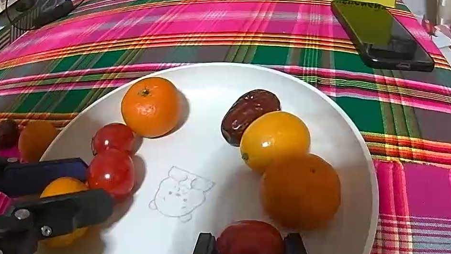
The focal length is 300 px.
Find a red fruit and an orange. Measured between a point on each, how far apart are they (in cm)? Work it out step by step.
Red fruit: at (249, 249), depth ≈ 10.9 cm
Orange: at (300, 190), depth ≈ 12.2 cm
Difference across the image ≈ 3.0 cm
Depth difference = 12.2 - 10.9 = 1.3 cm
Straight-line distance = √(difference across the image² + depth difference²) = √(3.0² + 1.3²) = 3.3 cm
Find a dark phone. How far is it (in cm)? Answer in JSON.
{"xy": [380, 37], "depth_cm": 25.6}
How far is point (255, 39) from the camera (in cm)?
28.0
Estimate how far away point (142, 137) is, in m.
0.19
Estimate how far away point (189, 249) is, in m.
0.14
